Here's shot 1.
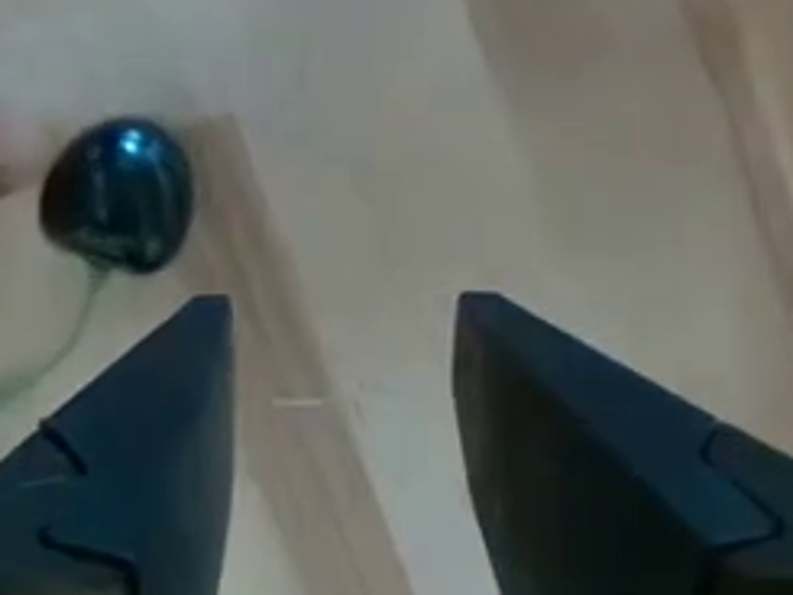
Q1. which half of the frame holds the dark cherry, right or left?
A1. Left.

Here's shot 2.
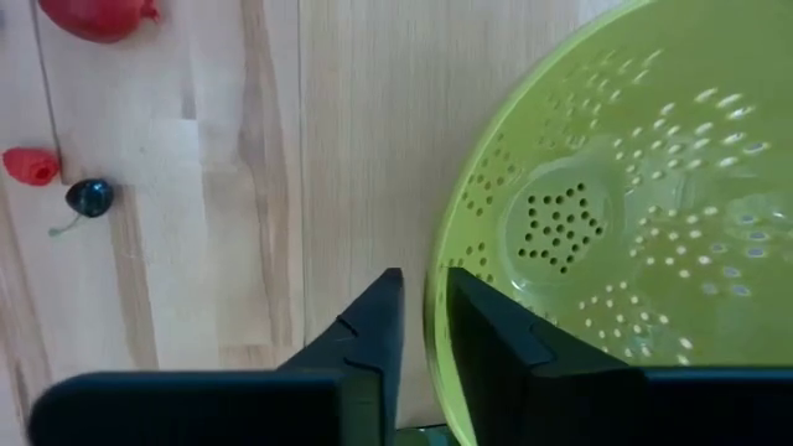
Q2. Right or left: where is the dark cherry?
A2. Left.

